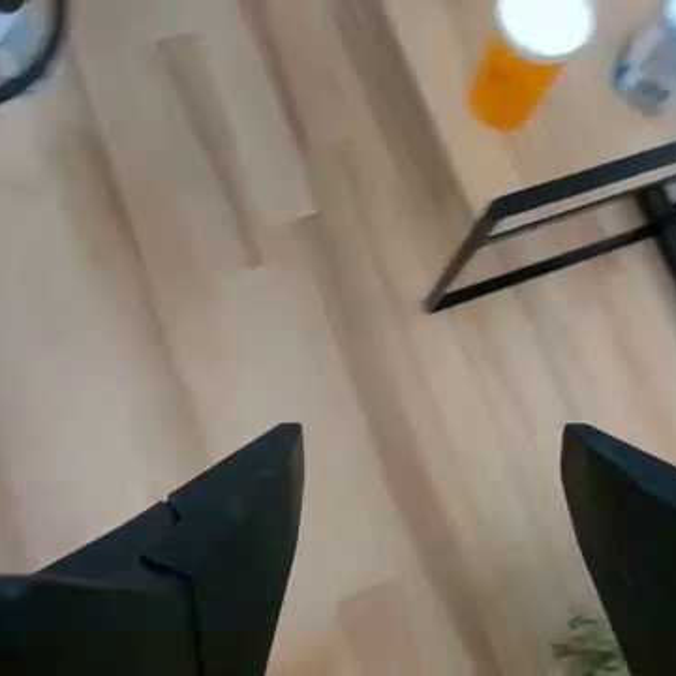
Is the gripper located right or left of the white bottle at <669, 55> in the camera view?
Left
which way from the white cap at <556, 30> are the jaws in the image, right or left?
Left
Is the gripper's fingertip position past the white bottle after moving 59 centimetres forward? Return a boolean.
True
